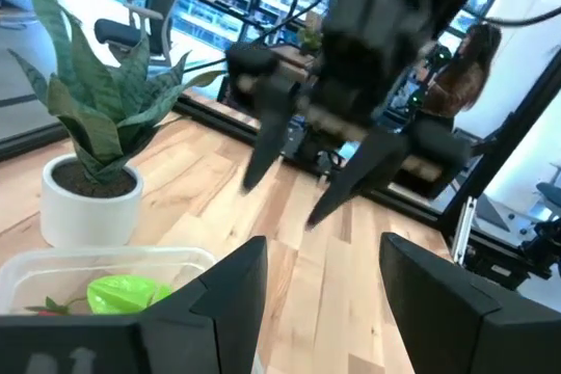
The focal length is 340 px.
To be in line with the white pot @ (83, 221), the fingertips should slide 218 mm to the left.
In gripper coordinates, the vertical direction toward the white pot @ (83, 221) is down.
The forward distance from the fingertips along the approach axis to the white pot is 206 mm.
